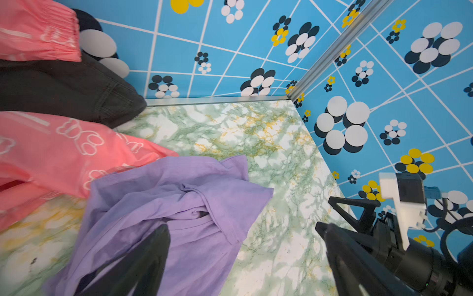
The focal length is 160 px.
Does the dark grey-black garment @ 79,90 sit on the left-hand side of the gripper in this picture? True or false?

True

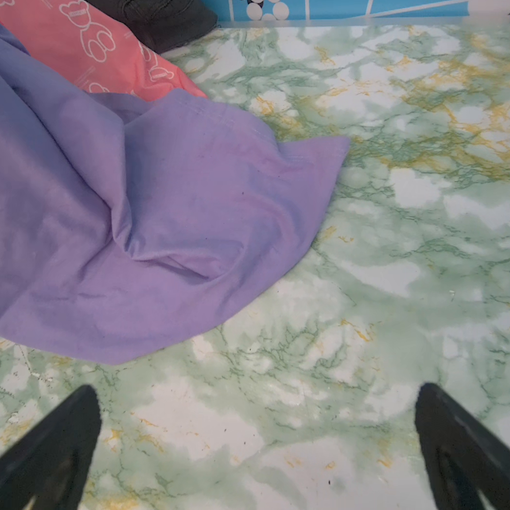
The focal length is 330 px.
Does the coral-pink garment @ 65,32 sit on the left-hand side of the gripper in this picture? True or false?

True

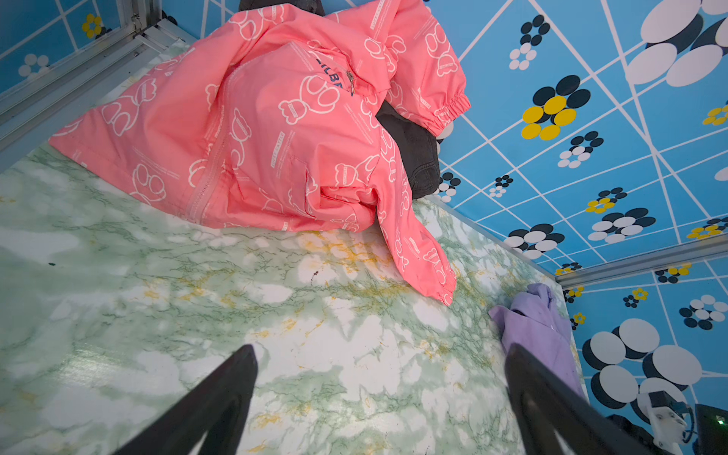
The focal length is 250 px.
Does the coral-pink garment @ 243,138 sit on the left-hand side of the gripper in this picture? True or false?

True

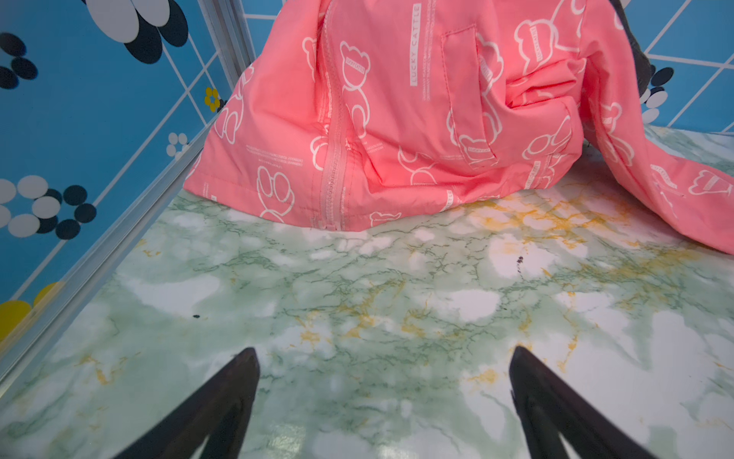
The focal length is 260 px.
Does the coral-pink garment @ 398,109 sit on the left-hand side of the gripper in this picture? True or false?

False

